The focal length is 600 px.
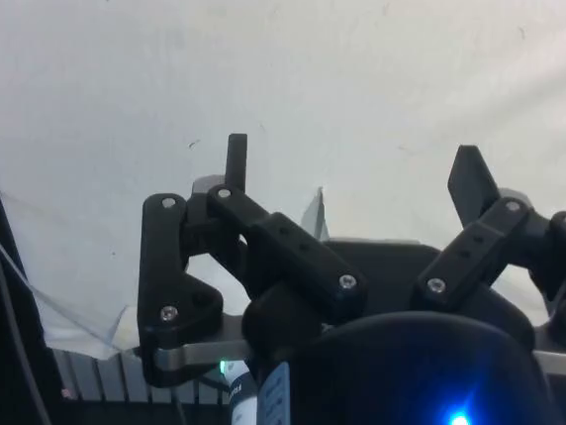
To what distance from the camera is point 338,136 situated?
2.153 feet

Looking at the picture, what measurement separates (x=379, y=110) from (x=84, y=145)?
32.2 centimetres

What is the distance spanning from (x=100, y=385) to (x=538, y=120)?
32.45 inches

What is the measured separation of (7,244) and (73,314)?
15.8 cm

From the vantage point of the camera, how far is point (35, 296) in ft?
2.805

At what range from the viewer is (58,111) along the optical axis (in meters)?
0.636

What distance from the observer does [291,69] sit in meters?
0.600

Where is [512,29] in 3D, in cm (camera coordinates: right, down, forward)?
(21.2, -16.9, 57.1)

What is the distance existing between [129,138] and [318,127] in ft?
0.675

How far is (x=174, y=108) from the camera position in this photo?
2.073 feet

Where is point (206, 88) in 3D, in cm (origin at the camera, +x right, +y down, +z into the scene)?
(-7.8, -12.5, 61.6)

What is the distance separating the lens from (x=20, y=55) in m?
0.591

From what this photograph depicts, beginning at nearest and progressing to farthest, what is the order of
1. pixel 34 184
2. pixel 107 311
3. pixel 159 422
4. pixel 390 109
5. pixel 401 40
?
1. pixel 401 40
2. pixel 390 109
3. pixel 34 184
4. pixel 107 311
5. pixel 159 422

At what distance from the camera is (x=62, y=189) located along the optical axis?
2.336ft

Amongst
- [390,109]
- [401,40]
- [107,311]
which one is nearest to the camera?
[401,40]

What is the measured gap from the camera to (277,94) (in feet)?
2.035

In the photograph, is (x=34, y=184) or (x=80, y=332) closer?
(x=34, y=184)

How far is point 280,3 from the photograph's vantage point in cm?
55.4

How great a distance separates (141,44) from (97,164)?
0.547 feet

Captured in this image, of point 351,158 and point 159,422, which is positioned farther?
point 159,422

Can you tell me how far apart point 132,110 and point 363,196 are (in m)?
0.281

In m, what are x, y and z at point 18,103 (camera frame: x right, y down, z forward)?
(-0.274, -0.112, 0.629)

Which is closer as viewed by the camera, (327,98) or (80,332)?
(327,98)
